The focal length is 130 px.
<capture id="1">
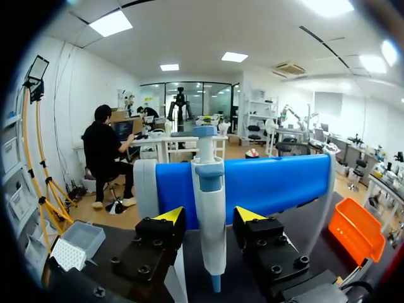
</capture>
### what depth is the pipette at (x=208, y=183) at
It's 0.09m away.

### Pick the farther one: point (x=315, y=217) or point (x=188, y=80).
I think point (x=188, y=80).

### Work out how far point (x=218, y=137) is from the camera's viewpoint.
About 1.62m.

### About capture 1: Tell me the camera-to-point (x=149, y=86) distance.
4.72m.

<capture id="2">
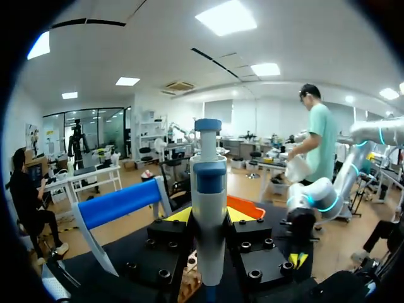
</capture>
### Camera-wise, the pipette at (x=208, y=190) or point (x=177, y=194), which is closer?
The pipette at (x=208, y=190), it seems.

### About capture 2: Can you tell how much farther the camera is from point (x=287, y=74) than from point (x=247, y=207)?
Around 1.80m, I think.

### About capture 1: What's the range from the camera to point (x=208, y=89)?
Its depth is about 5.16m.

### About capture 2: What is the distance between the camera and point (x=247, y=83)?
3.35m.

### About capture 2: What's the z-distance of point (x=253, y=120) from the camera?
It's about 4.98m away.

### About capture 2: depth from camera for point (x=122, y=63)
I'd estimate 1.78m.

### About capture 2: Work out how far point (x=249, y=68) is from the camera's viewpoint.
The camera is 2.51m from point (x=249, y=68).

